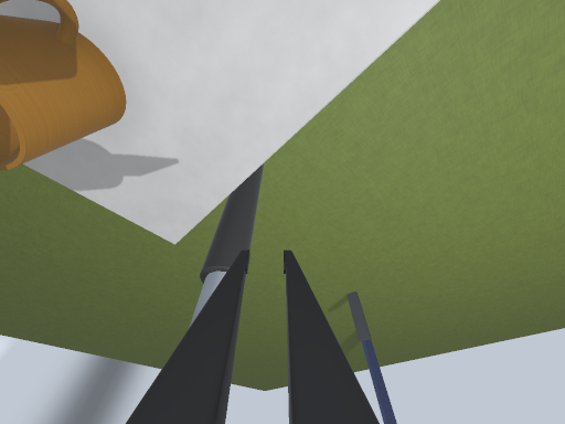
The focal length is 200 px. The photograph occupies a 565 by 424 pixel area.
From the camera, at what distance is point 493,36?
0.764 metres

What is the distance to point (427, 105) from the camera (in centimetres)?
91.3

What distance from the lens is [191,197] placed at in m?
0.295

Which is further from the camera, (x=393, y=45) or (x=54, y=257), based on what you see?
(x=54, y=257)

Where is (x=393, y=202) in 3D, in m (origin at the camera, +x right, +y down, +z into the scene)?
(0.702, -0.059, 1.260)

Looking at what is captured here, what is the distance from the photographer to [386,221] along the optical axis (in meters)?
1.360

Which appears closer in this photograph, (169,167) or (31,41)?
(31,41)

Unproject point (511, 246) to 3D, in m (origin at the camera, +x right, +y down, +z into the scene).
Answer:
(1.754, 0.266, 1.525)

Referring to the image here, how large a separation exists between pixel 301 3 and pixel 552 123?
5.025 feet

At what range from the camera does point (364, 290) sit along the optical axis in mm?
1925

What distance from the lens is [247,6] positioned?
17.0 cm

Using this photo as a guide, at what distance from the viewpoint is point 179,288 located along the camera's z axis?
6.218ft

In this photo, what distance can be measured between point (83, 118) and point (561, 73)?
1581 mm

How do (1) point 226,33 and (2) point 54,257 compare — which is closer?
(1) point 226,33

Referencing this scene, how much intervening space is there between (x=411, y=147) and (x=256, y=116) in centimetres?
109.4

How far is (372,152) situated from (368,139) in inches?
3.21

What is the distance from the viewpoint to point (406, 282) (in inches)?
72.04
